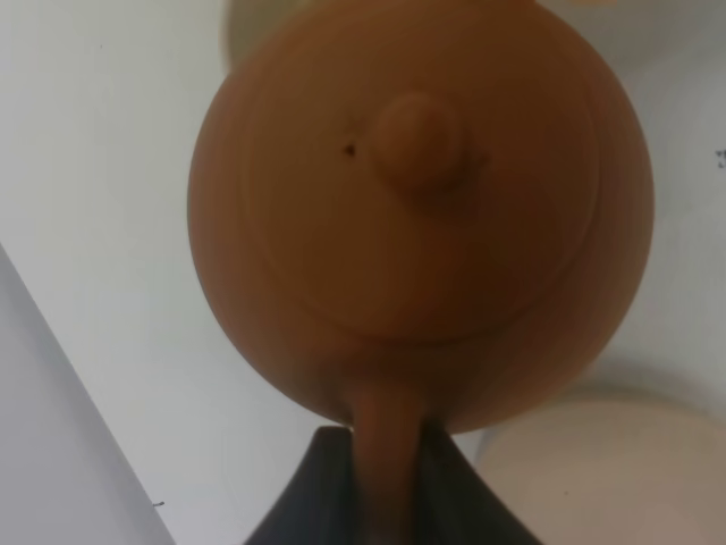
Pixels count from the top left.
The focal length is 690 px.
the spot at <636, 528> depth from viewpoint:
0.208 m
the spot at <706, 259> range from camera:
0.180 m
less depth (the spot at <62, 418> vs the spot at <210, 344>):
the spot at <210, 344>
measured distance the spot at <200, 503> to the spot at <62, 418>:
0.079 m
camera range to the spot at <200, 503>:
0.291 m
